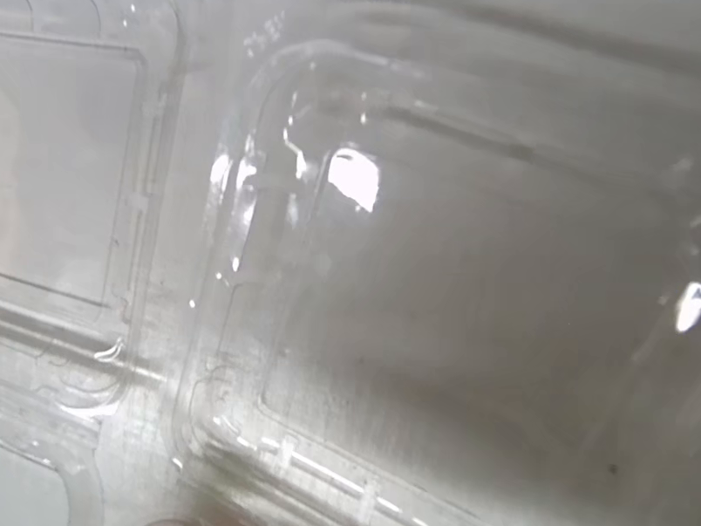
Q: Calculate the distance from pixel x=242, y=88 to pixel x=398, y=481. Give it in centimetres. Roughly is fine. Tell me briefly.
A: Going straight from pixel x=242, y=88 to pixel x=398, y=481 covers 9 cm.
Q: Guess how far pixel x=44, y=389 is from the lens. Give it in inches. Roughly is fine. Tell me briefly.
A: From the lens, pixel x=44, y=389 is about 6 in away.
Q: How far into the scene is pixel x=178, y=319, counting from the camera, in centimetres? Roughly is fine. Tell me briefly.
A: Seen from the camera, pixel x=178, y=319 lies at a depth of 15 cm.
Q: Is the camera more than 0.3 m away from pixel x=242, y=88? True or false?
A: false
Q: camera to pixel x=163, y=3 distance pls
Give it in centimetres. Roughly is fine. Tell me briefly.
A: The estimated depth of pixel x=163, y=3 from the camera is 14 cm.
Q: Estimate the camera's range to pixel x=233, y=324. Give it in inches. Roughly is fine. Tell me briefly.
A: Relative to the camera, pixel x=233, y=324 sits at a depth of 6 in.
